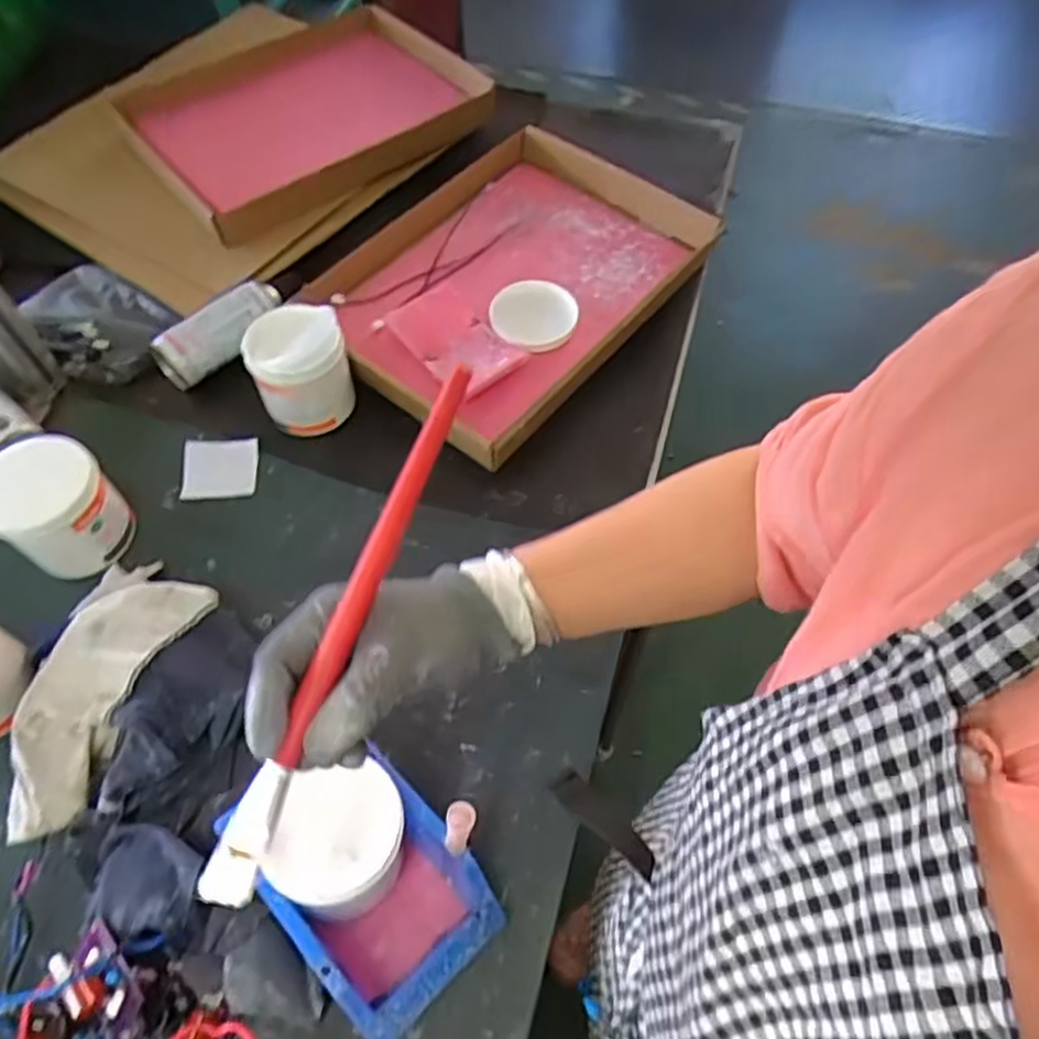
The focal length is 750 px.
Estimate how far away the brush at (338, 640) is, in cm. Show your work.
Opposite edges: (470, 372), (209, 905)
Real span across the view ≈ 29.1 cm
Span in the image = √((470 − 209)² + (905 − 372)²) = 593 px
Depth = focal length × real span / span in the image = 750 × 29.1 / 593 = 36.8 cm
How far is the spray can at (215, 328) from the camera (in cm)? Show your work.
Opposite edges: (161, 371), (279, 292)
Real span across the view ≈ 15.5 cm
Span in the image = √((279 − 161)² + (371 − 292)²) = 142 px
Depth = focal length × real span / span in the image = 750 × 15.5 / 142 = 81.9 cm
